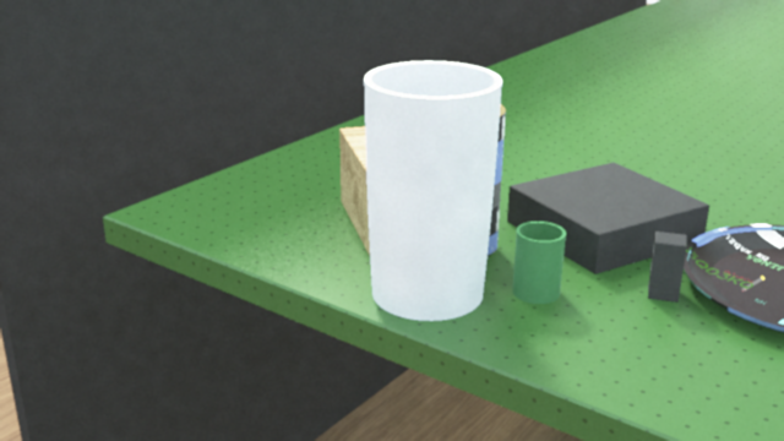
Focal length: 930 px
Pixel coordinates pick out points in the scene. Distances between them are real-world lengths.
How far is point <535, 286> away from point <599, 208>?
Approximately 12.6cm
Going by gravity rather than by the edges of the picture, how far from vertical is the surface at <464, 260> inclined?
Approximately 3 degrees
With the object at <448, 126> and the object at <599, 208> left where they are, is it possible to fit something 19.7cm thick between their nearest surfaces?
Nope
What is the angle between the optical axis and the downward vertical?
Approximately 66 degrees
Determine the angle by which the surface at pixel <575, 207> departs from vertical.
Approximately 90 degrees
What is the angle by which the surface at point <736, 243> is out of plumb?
Approximately 68 degrees
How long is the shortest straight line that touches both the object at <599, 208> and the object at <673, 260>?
Approximately 3.7cm
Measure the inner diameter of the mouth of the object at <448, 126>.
Approximately 9.1cm
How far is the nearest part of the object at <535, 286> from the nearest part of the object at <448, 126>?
Approximately 2.2cm
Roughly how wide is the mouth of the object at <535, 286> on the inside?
Approximately 3.4cm
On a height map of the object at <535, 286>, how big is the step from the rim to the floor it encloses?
Approximately 5.2cm
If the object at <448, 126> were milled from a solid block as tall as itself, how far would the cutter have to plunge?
Approximately 17.5cm
